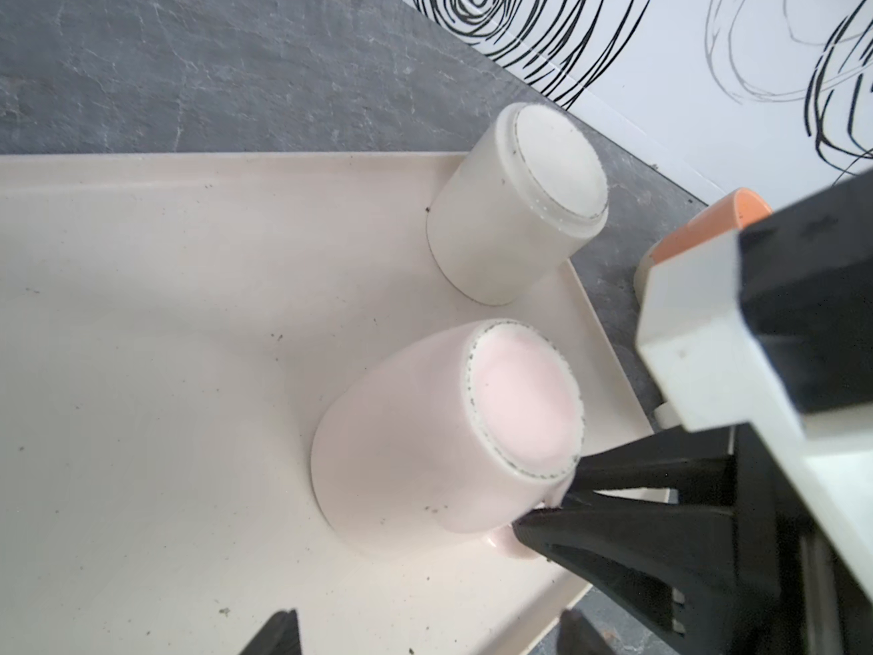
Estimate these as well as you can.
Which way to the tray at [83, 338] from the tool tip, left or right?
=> left
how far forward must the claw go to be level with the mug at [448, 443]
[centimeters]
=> 5.4
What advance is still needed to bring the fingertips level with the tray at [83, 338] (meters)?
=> 0.106
